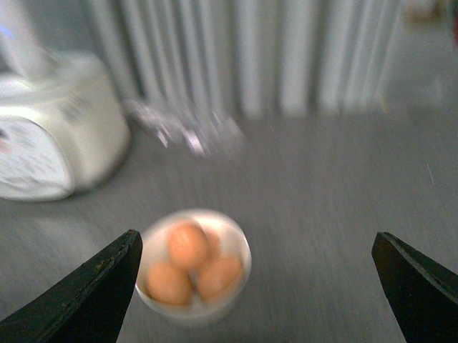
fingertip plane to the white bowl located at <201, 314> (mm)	79
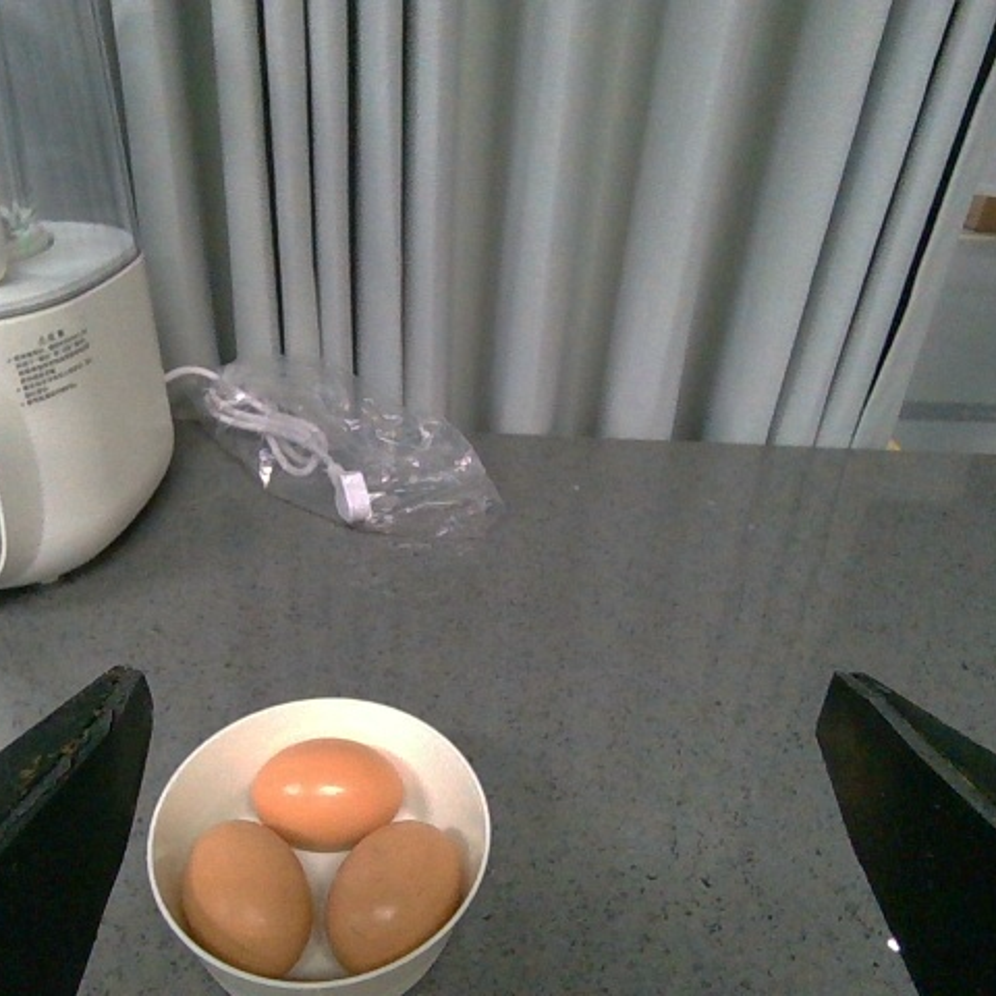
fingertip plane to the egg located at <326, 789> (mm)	136
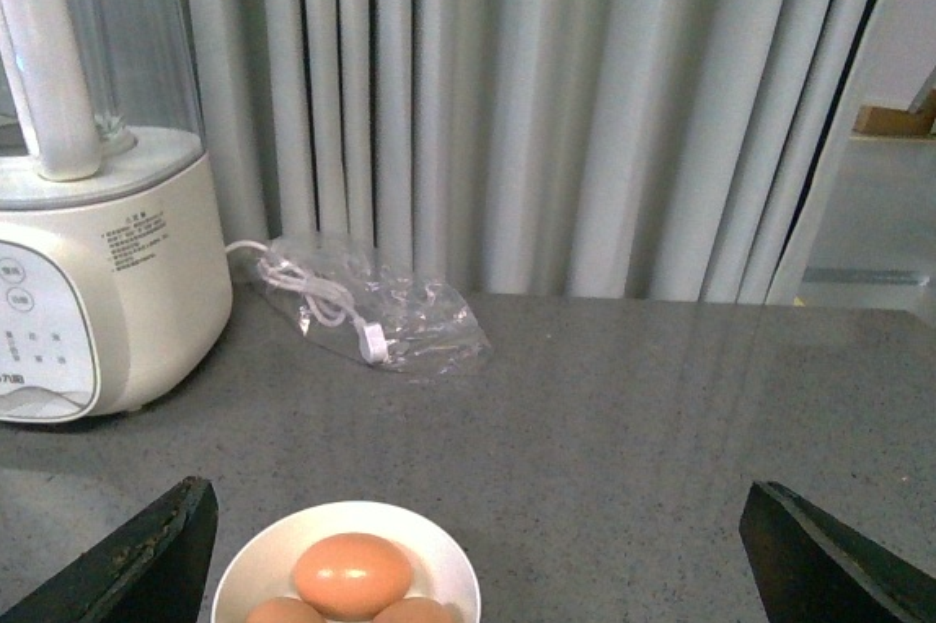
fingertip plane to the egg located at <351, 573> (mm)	137
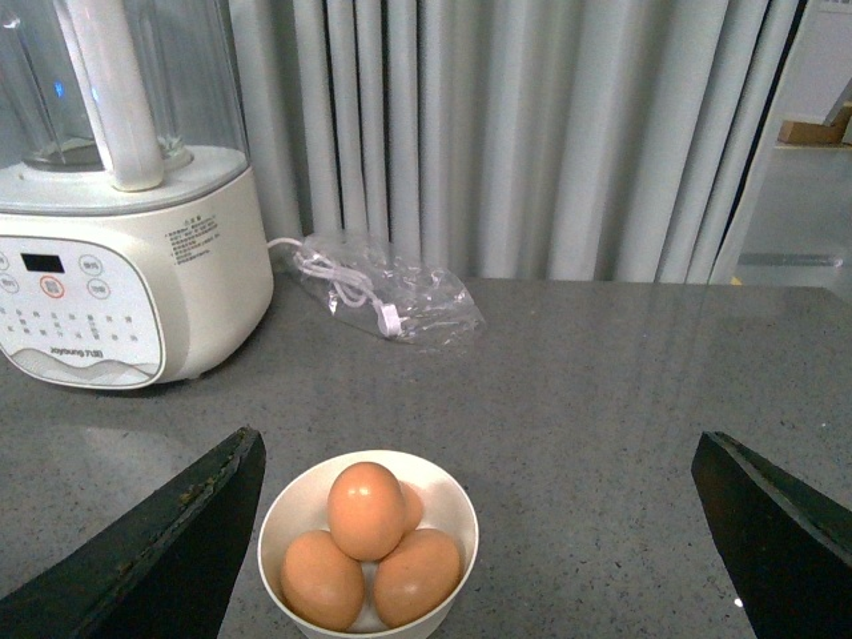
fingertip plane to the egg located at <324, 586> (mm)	88
